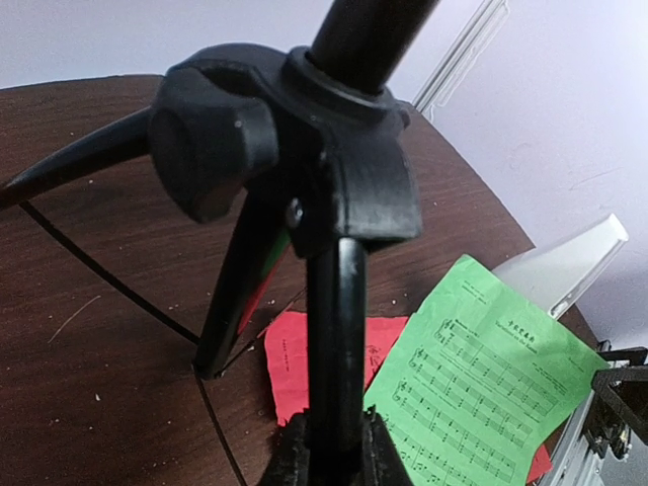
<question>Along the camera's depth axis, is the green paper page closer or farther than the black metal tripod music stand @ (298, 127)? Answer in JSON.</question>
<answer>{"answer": "farther"}</answer>
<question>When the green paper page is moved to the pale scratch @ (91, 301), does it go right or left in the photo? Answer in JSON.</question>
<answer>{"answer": "left"}</answer>
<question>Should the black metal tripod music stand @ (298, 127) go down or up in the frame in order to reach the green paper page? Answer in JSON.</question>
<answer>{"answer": "down"}</answer>
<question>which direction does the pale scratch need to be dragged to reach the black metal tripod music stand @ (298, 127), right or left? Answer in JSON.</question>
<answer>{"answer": "right"}</answer>
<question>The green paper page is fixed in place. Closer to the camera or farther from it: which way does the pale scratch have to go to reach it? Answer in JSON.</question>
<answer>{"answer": "farther"}</answer>
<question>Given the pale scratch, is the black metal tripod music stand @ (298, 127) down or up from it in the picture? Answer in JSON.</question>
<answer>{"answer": "up"}</answer>
